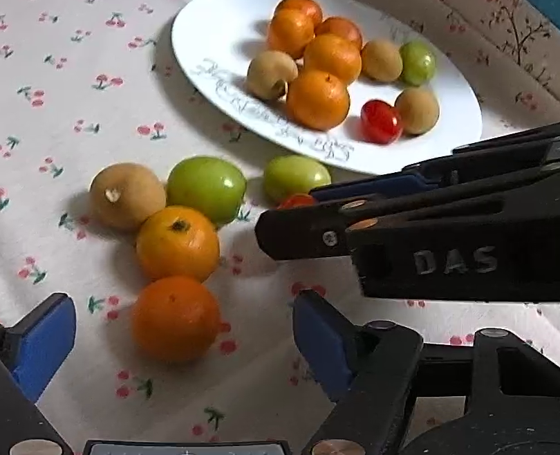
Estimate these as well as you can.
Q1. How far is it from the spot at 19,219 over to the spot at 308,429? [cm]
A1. 14.1 centimeters

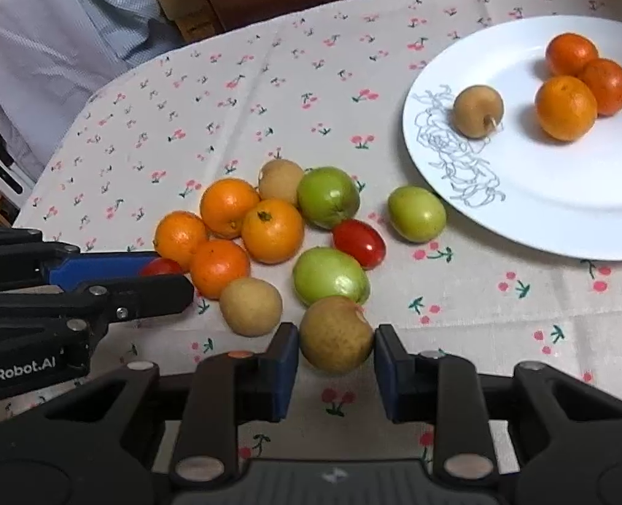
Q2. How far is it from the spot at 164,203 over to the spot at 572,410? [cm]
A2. 27.5 centimeters

